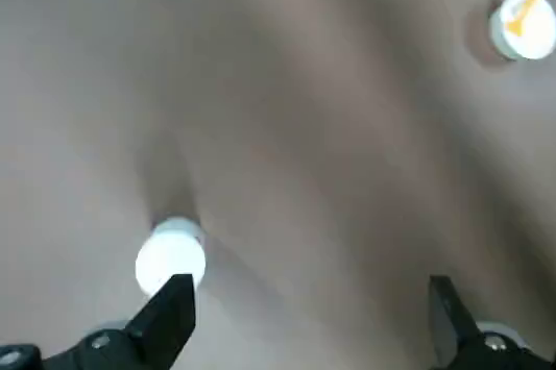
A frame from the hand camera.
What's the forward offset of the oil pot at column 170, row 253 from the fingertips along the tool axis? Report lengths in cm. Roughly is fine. about 22 centimetres
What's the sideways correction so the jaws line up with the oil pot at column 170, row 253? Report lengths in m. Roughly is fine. left: 0.15 metres
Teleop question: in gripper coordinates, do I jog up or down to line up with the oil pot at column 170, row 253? down
